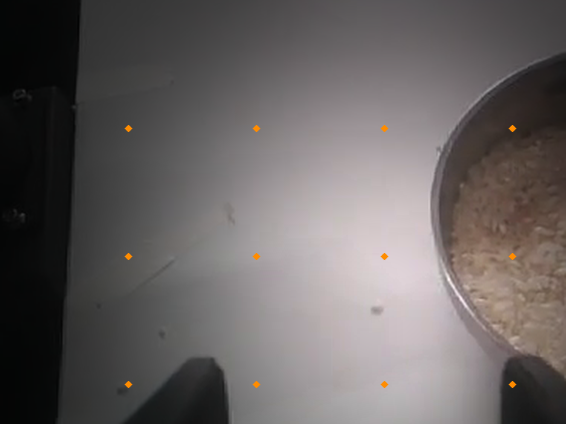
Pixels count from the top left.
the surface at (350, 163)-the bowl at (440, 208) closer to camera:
The bowl at (440, 208)
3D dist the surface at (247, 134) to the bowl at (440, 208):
14.4 cm
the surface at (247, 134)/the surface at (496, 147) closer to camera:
The surface at (496, 147)
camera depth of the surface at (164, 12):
44.2 cm
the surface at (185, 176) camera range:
36.8 cm
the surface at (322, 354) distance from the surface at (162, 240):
9.6 cm
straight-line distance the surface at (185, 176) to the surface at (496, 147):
15.5 cm
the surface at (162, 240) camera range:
34.9 cm
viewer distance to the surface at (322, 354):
30.1 cm
